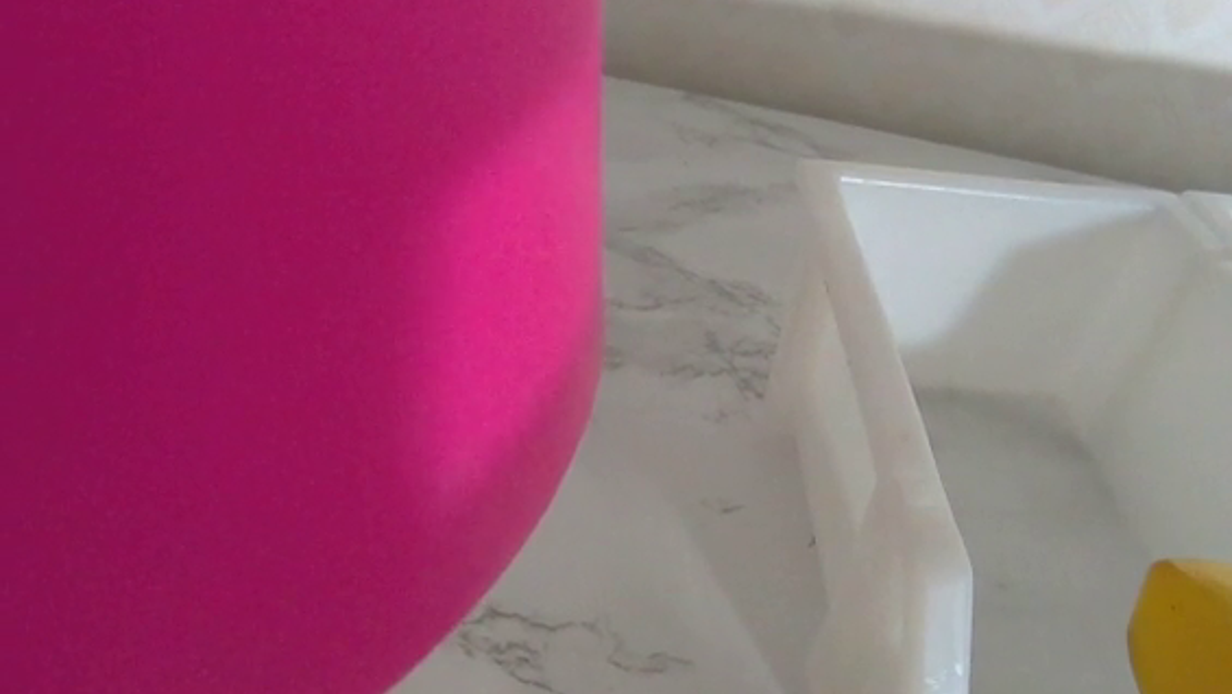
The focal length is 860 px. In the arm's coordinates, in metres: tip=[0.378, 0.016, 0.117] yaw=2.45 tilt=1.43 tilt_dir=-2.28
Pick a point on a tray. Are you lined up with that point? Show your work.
Tray: at (884, 468)
Where the gripper would land, going straight down: below the picture
Error right in the picture ≈ 0.039 m
Error up in the picture ≈ 0.055 m
Picture right, in the arm's axes = (cos(yaw), sin(yaw)) = (cos(2.45), sin(2.45)) = (-0.770, 0.638)
Picture up, in the arm's axes = (-sin(yaw), cos(yaw)) = (-0.638, -0.770)
Move = error right * picture right + error up * picture up = 0.039 * (-0.770, 0.638) + 0.055 * (-0.638, -0.770) = (-0.065, -0.017) m
Goal = tip + move = (0.378, 0.016) + (-0.065, -0.017) = (0.313, -0.001) m
Distance to move = sqrt((-0.065)^2 + (-0.017)^2) = 0.067 m
Lined up (within 0.02 m)? 0.067 >= 0.02, so no
